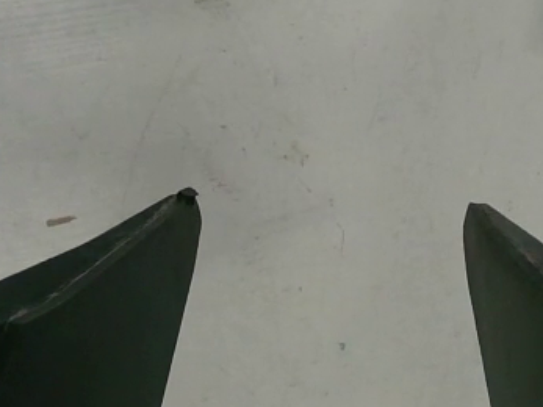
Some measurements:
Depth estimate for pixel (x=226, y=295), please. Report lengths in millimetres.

351 millimetres.

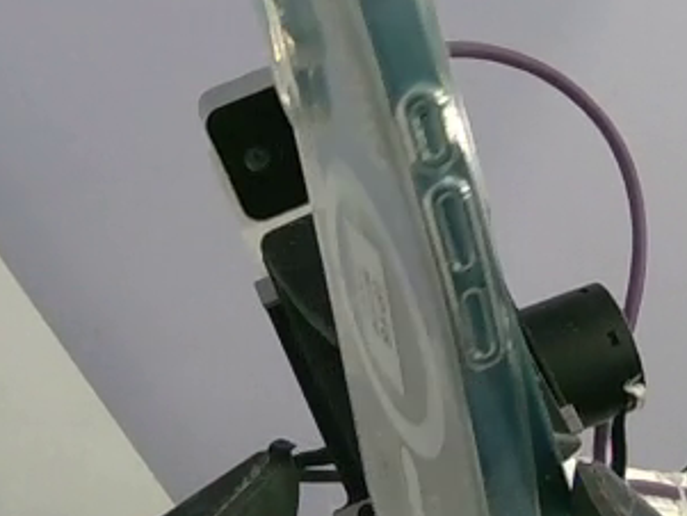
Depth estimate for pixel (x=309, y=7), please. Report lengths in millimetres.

138 millimetres.

